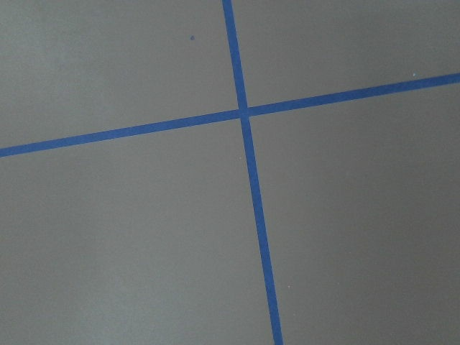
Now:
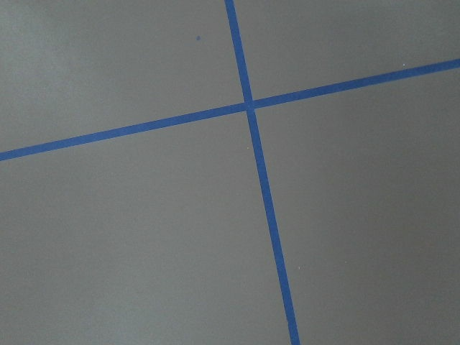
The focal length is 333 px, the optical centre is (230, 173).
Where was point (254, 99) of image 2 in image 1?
[248, 106]
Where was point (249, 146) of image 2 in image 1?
[241, 156]
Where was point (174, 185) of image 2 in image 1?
[162, 192]
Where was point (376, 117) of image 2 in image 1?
[380, 131]
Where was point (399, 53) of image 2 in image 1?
[409, 62]
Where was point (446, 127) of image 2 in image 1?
[456, 145]
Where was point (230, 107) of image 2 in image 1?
[223, 113]
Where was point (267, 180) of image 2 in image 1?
[258, 192]
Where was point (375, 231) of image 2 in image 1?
[371, 252]
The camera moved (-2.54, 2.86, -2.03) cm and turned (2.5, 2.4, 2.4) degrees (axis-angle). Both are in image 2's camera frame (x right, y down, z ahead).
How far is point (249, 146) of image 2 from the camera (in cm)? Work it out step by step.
Same point in image 1: (241, 156)
Lens distortion: small
Corrected for the turn = (241, 156) rotated by (-2.5, -2.4, -2.4) degrees = (227, 170)
Parallax in y = 170 - 146 = 24 px
Pixels from centre = 170 - 173 = -3 px
Depth = (focal length * move down - pixels from centre * move ahead) / parallax = (333 * 2.86 - (-3) * (-2.03)) / 24 = (952.38 - 6.09) / 24 = 946.29 / 24 = 39.4 cm
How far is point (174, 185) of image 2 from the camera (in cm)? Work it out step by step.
Same point in image 1: (162, 192)
Lens distortion: small
Corrected for the turn = (162, 192) rotated by (-2.5, -2.4, -2.4) degrees = (148, 210)
Parallax in x = 148 - 174 = -26 px
Pixels from centre = 148 - 230 = -82 px
Depth = (focal length * move right - pixels from centre * move ahead) / parallax = (333 * (-2.54) - (-82) * (-2.03)) / (-26) = (-845.82 - 166.46) / (-26) = -1012.28 / (-26) = 38.9 cm
